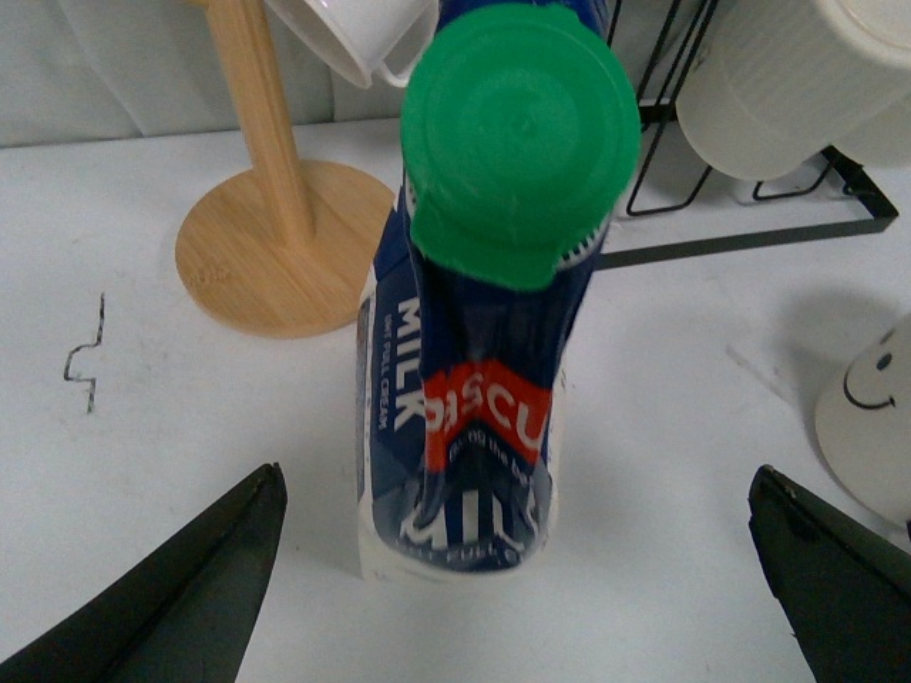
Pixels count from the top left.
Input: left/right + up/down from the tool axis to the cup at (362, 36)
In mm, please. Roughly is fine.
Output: left by 44, up by 66
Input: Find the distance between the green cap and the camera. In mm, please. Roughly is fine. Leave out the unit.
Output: 64
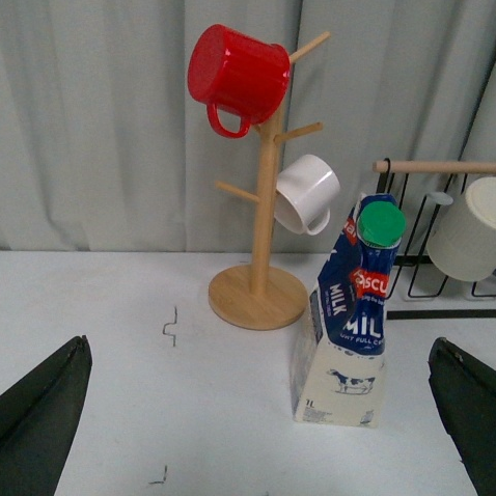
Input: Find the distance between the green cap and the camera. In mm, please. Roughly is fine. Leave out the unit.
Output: 278
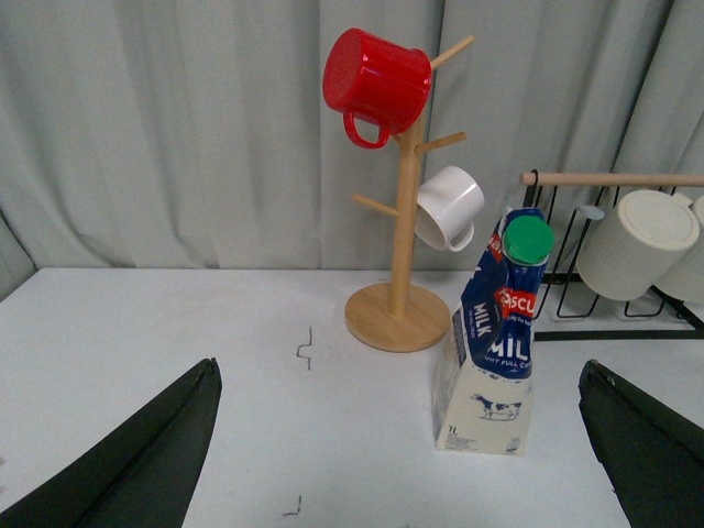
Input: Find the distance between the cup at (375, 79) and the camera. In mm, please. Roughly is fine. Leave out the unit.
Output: 343
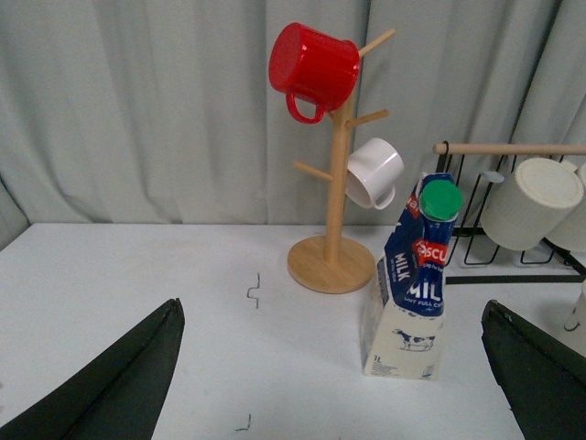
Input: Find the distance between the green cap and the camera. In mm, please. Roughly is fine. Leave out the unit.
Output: 276
